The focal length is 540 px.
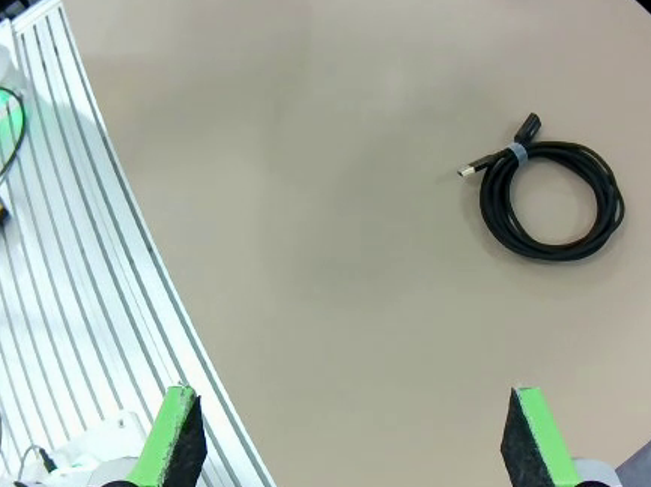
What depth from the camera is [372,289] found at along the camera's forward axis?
1.506 feet

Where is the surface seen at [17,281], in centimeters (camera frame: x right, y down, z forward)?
(-44.5, 5.3, 69.7)

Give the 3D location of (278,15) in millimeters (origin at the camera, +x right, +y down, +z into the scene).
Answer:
(-54, -260, 583)

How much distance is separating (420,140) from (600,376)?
0.877 ft

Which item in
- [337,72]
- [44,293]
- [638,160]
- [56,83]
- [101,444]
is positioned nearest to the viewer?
[638,160]

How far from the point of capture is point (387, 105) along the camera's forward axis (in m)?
0.518

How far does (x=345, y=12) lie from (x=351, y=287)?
0.313 m

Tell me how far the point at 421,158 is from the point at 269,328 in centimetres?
20.6

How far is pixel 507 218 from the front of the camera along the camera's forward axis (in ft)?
1.462

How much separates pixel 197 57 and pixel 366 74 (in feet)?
0.637

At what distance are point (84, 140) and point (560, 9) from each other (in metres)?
0.671

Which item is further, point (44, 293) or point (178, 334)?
point (44, 293)

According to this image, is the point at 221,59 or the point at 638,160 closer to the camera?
the point at 638,160

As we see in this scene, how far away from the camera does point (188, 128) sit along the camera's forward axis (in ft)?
1.796

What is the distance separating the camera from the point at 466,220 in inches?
18.35

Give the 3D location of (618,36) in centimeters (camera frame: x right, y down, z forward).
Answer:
(32.1, -23.0, 50.8)

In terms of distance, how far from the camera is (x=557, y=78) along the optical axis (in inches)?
19.72

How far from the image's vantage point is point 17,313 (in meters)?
0.680

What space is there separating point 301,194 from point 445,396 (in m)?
0.221

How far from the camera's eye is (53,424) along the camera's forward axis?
617 mm

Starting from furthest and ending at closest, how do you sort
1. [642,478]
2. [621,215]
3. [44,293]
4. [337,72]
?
1. [642,478]
2. [44,293]
3. [337,72]
4. [621,215]

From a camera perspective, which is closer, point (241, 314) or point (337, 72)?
point (241, 314)

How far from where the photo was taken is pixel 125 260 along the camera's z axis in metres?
0.676
